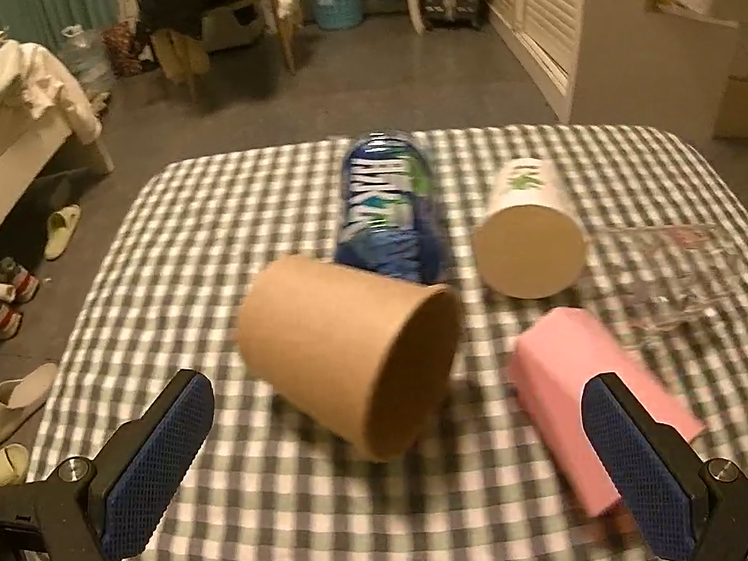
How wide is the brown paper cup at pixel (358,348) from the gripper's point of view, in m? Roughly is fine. 0.07
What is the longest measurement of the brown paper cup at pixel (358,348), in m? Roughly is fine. 0.11
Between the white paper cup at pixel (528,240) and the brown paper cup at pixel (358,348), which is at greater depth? white paper cup
